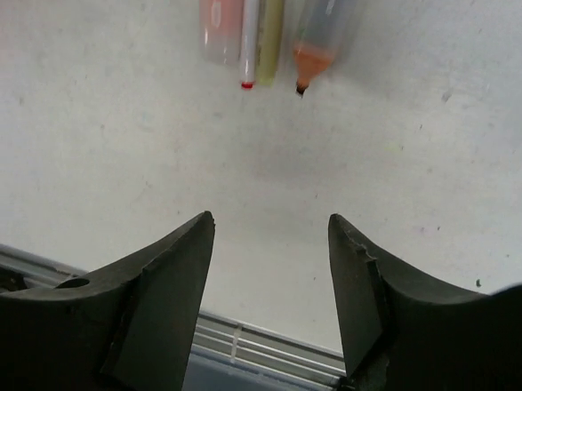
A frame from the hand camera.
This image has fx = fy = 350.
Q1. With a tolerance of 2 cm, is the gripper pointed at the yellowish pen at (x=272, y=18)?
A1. no

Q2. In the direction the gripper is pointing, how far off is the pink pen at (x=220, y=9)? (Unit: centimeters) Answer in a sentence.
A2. Looking down the gripper's axis, the fingertips are behind the pink pen at (x=220, y=9) by 10.1 cm.

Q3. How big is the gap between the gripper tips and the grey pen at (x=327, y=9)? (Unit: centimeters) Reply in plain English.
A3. Straight-line range from the fingertips to the grey pen at (x=327, y=9): 10.7 cm.

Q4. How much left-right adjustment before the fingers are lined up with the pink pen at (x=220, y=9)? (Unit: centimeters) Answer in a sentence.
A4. Relative to the jaws, the side-to-side position of the pink pen at (x=220, y=9) is 2.7 cm to the left.

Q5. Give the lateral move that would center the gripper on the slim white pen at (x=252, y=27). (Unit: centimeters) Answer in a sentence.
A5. The lateral offset of the slim white pen at (x=252, y=27) from the gripper fingertips is 1.2 cm to the left.

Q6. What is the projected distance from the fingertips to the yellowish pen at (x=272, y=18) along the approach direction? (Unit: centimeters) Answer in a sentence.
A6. The approach depth from the fingertips to the yellowish pen at (x=272, y=18) is about 9.9 cm.

